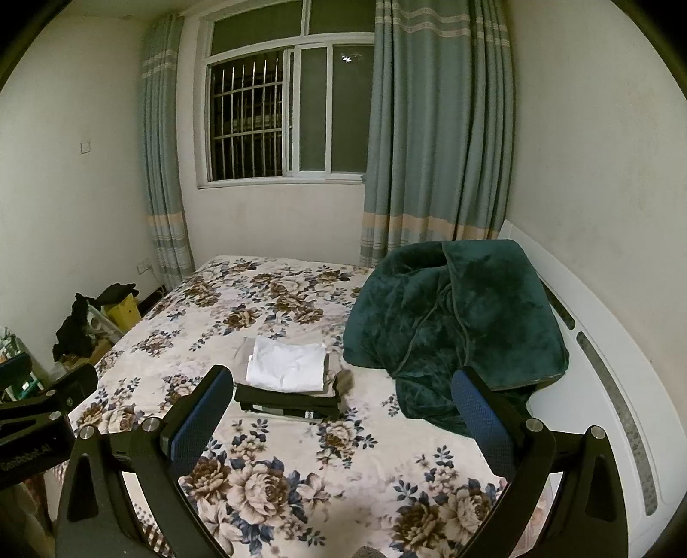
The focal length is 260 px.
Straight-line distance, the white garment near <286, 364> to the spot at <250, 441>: 28.0 centimeters.
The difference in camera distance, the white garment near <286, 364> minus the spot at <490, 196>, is -68.1 centimeters.
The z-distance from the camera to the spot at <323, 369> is 72.3 centimeters.
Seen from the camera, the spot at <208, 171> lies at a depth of 188.3 centimeters.
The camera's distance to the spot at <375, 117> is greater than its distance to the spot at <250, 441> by 65.1 centimeters.
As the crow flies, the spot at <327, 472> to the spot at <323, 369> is 31.3 centimeters.
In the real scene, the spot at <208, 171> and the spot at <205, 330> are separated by 152.0 centimeters, point to point.
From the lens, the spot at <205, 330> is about 109.5 centimeters away.
